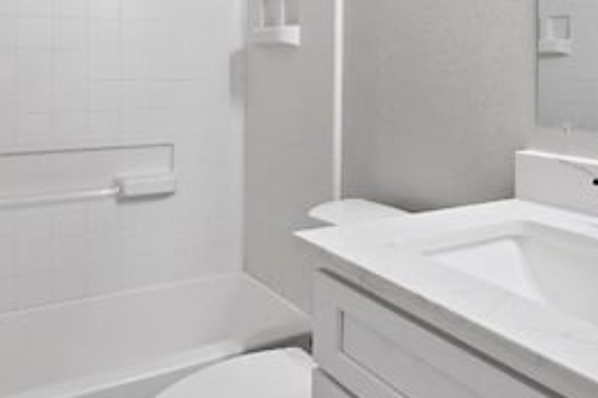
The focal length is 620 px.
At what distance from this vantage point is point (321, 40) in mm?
1998

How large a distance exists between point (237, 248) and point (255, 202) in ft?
0.78

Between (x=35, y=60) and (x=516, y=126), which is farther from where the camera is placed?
(x=35, y=60)

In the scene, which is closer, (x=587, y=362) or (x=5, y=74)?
(x=587, y=362)

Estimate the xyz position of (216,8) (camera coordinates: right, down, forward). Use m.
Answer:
(-0.34, -0.80, 2.51)

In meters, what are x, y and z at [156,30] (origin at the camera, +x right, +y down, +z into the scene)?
(-0.55, -0.67, 2.42)

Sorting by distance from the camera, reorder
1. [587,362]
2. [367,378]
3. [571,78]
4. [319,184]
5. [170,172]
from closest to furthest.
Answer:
[587,362] → [367,378] → [571,78] → [319,184] → [170,172]

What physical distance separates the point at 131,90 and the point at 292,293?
0.98 metres

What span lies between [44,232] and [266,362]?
1070mm

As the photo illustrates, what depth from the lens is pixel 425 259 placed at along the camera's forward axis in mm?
916

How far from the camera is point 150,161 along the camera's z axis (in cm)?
252

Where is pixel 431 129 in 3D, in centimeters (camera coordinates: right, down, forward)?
(35, -19, 160)

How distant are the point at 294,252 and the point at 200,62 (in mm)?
861

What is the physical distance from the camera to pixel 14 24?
2200 millimetres

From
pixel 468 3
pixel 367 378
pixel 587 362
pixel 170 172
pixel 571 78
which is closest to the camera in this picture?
pixel 587 362

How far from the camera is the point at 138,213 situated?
99.1 inches

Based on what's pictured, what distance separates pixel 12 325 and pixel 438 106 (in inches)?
66.2

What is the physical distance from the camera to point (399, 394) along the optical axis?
87 centimetres

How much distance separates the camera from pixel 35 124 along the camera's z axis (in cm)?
230

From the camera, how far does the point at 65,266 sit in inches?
95.5

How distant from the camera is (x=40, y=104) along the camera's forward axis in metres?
2.29

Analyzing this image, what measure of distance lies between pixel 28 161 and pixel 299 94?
38.8 inches
